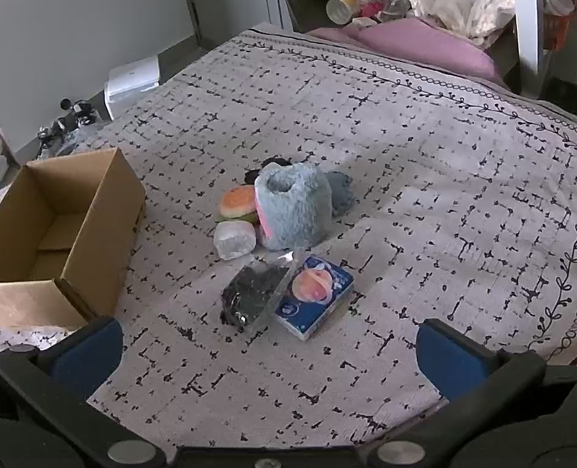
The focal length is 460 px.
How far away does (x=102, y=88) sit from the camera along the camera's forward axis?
1.62m

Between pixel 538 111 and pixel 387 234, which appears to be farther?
pixel 538 111

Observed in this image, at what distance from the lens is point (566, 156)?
514mm

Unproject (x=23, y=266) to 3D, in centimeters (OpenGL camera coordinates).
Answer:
(-33.4, -4.5, -51.1)

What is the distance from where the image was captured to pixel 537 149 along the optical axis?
20.75 inches

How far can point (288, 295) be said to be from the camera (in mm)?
421

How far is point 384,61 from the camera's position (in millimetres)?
698

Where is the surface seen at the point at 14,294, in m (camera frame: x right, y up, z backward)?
(-0.270, -0.063, -0.395)

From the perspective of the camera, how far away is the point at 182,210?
563 mm

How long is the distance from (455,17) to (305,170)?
0.55 m

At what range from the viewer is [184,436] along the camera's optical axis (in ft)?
1.18

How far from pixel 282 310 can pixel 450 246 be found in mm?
186

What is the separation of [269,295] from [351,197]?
0.17 meters

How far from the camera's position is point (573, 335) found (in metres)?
0.35

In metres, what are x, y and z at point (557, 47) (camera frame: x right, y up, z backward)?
(0.523, 0.349, -0.719)

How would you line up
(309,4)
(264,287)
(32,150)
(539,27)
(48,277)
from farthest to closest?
(32,150), (309,4), (539,27), (48,277), (264,287)

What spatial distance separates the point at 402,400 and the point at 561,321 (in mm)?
180

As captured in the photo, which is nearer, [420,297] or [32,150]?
[420,297]

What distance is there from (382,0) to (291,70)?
346 mm

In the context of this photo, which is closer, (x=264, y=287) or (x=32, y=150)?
(x=264, y=287)

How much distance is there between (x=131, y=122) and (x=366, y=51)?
42.6cm

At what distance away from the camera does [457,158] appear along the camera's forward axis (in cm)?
53.9

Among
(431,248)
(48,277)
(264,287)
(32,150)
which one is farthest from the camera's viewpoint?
(32,150)
